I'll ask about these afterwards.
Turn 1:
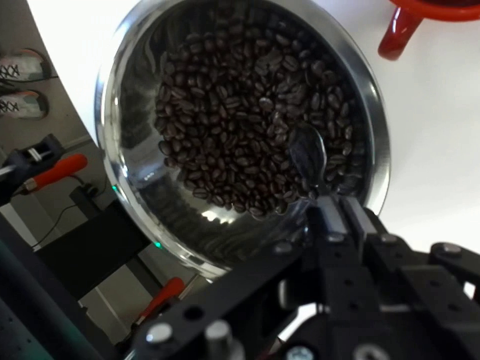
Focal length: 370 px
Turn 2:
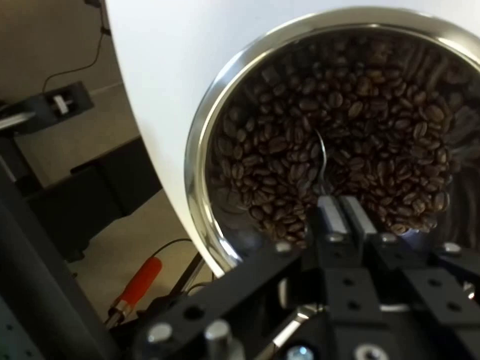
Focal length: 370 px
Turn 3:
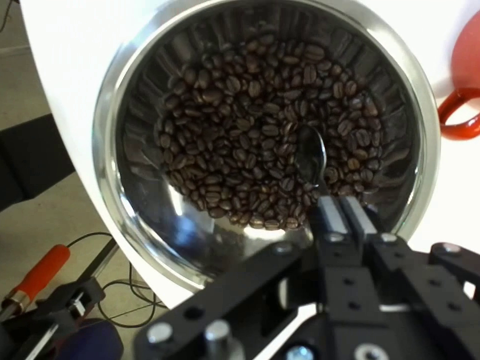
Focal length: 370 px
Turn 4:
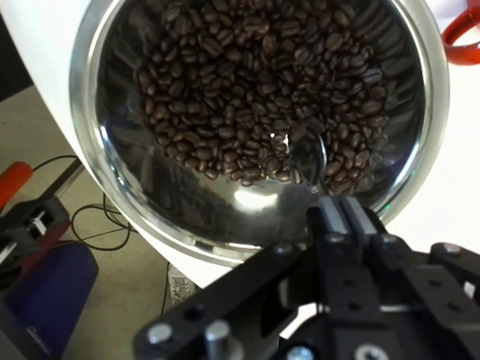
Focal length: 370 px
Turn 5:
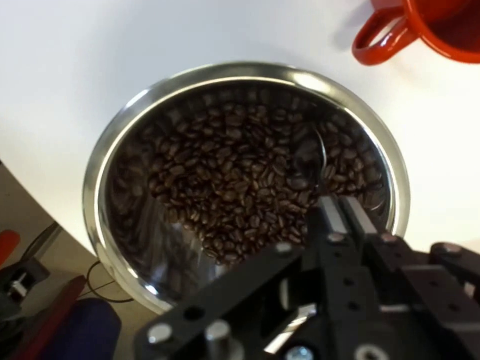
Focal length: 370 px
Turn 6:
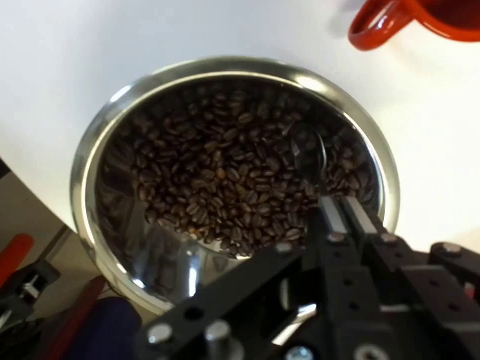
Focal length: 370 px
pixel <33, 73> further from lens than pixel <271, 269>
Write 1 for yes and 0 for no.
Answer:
1
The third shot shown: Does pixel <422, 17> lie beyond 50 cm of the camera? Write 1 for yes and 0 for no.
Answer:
0
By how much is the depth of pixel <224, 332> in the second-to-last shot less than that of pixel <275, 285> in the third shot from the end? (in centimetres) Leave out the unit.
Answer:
2.1
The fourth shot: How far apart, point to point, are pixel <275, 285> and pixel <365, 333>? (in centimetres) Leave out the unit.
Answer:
3.6
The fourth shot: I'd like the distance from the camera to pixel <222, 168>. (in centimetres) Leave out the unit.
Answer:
24.7
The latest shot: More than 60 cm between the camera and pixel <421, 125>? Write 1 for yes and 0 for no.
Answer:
0
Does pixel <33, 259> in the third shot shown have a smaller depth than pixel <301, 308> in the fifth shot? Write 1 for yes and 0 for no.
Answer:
0
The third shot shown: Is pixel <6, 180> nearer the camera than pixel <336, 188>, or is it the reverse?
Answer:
pixel <336, 188>
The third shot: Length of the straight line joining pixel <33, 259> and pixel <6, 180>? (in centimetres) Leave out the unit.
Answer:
111.0
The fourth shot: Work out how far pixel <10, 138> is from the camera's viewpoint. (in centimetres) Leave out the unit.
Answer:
125.8
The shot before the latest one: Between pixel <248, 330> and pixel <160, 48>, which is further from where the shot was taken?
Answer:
pixel <160, 48>
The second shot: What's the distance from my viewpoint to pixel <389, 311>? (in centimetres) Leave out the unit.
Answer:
9.4
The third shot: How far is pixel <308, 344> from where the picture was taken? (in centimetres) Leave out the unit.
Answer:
8.4
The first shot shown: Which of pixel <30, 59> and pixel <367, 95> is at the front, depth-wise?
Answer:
pixel <367, 95>
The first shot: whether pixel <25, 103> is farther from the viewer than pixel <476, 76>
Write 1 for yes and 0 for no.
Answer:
1
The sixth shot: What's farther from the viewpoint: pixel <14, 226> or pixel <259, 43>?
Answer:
pixel <14, 226>
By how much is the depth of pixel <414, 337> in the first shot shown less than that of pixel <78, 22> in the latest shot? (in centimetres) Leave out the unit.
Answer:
17.5
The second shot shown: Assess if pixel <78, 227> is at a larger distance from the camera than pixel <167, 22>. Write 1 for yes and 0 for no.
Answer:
1
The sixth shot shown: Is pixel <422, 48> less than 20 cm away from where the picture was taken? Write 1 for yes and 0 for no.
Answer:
0
